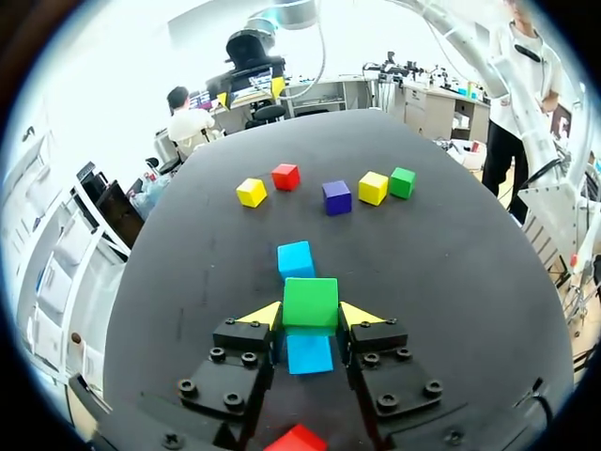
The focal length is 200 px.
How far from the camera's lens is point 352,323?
8.1 cm

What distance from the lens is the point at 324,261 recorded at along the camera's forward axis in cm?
20.9

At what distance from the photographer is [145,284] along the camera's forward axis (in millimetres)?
214

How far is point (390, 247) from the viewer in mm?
208

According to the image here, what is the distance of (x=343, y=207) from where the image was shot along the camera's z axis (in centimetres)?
24.6

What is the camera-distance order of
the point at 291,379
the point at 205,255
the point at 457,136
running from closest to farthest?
the point at 291,379
the point at 205,255
the point at 457,136

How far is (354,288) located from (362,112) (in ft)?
2.006

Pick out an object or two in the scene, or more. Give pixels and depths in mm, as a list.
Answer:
- green cube (311, 301): 106 mm

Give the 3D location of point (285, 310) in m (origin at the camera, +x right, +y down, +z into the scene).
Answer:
(-0.014, 0.045, 0.103)

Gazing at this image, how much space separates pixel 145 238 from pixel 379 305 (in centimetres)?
41.0

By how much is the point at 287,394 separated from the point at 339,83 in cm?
291.4

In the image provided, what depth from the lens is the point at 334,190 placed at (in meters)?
0.239

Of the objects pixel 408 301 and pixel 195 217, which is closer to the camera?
pixel 408 301

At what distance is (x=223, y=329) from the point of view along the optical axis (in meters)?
0.069

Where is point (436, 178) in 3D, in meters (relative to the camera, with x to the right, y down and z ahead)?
(0.219, -0.089, 0.284)

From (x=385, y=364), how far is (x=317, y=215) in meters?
0.214

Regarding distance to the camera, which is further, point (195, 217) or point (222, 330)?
point (195, 217)

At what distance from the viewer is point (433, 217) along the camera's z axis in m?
0.226
